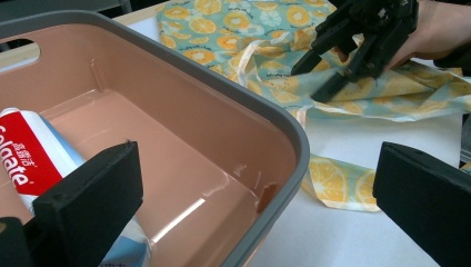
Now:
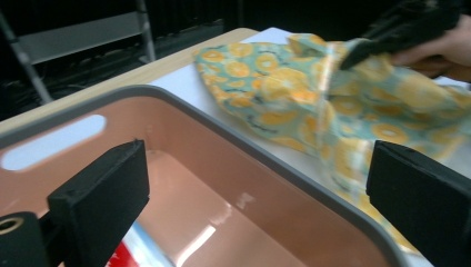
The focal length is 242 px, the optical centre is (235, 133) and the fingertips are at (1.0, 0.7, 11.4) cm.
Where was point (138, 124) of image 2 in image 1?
[79, 55]
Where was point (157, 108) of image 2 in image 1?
[99, 38]
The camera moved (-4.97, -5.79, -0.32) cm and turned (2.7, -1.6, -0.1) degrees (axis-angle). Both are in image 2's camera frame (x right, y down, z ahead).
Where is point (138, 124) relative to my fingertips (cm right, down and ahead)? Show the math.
In image 1: (79, 55)
Lens distortion: small
Corrected for the turn = (79, 55) rotated by (-2.7, 1.6, 0.1) degrees = (91, 68)
Disparity in y = 68 - 124 = -56 px
Pixels from centre = 68 - 133 = -65 px
Depth = (focal length · move down - pixels from centre · move ahead) / disparity = (242 · (-5.79) - (-65) · (-0.32)) / (-56) = (-1401.18 - 20.8) / (-56) = -1421.98 / (-56) = 25.4 cm
Right of the camera = (x - centre x) · depth / focal length = (138 - 235) · 25.4 / 242 = -10.2 cm
Down from the camera = (y - centre y) · depth / focal length = (124 - 133) · 25.4 / 242 = -0.9 cm
Offset = (right, down, depth) - fingertips = (-10.2, -0.9, 25.4) - (1.0, 0.7, 11.4) = (-11.2, -1.6, 14.0) cm
Between the fingers? no
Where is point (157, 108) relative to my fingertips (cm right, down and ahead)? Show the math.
In image 1: (99, 38)
Lens distortion: small
Corrected for the turn = (99, 38) rotated by (-2.7, 1.6, 0.1) degrees = (110, 52)
Disparity in y = 52 - 108 = -56 px
Pixels from centre = 52 - 133 = -81 px
Depth = (focal length · move down - pixels from centre · move ahead) / disparity = (242 · (-5.79) - (-81) · (-0.32)) / (-56) = (-1401.18 - 25.92) / (-56) = -1427.1 / (-56) = 25.5 cm
Right of the camera = (x - centre x) · depth / focal length = (157 - 235) · 25.5 / 242 = -8.2 cm
Down from the camera = (y - centre y) · depth / focal length = (108 - 133) · 25.5 / 242 = -2.6 cm
Offset = (right, down, depth) - fingertips = (-8.2, -2.6, 25.5) - (1.0, 0.7, 11.4) = (-9.2, -3.3, 14.1) cm
Between the fingers? no
